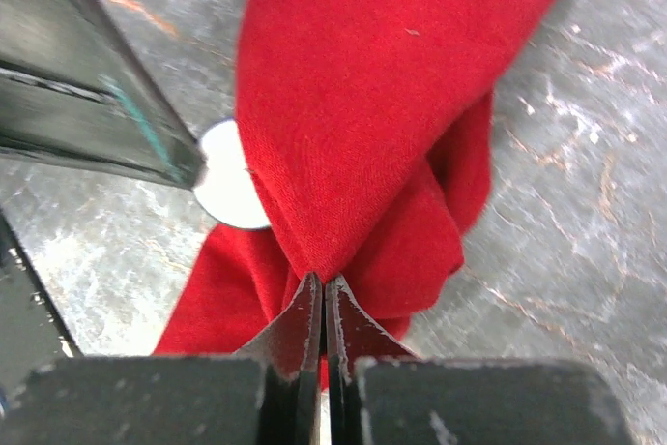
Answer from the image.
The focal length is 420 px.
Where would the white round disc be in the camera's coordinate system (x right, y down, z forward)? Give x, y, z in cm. (-3.6, -1.7, 15.0)
